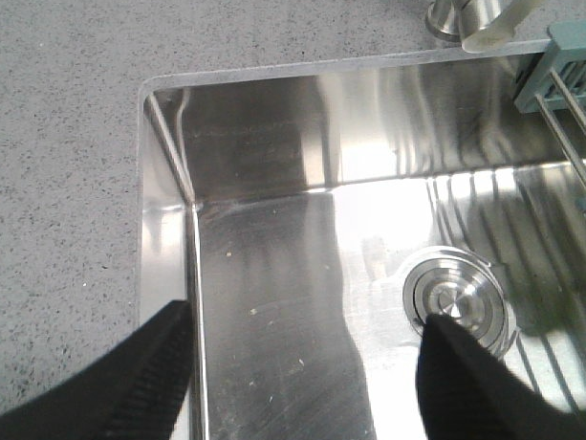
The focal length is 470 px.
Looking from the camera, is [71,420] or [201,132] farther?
[201,132]

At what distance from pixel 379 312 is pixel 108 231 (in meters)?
0.31

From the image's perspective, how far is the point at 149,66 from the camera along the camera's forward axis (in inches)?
15.51

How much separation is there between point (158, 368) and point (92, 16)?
426 millimetres

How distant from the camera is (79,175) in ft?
1.11

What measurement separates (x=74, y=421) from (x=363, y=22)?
0.43 metres

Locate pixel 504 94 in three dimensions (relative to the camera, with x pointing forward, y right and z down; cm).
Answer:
(48.3, 21.8, -13.0)

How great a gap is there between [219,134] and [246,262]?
5.98 inches

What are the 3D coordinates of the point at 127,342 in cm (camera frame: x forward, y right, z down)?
(9.1, -3.2, 2.4)

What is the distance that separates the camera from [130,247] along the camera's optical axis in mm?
314

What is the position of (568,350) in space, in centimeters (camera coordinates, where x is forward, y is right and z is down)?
(51.1, 29.1, 13.8)

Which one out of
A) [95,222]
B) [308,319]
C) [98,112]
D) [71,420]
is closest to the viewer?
[71,420]

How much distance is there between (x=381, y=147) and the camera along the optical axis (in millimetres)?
528

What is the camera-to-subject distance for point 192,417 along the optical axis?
0.45 m

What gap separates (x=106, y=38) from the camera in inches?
16.07

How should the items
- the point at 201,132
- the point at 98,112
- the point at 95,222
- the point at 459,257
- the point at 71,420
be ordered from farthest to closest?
the point at 459,257
the point at 201,132
the point at 98,112
the point at 95,222
the point at 71,420

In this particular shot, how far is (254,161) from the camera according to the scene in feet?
1.65

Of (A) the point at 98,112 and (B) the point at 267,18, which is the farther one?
(B) the point at 267,18

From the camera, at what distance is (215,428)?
45.5 cm

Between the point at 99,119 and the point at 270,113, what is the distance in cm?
15.3

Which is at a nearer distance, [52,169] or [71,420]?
[71,420]

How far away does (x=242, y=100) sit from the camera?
1.381 feet

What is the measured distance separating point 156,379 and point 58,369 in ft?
0.74
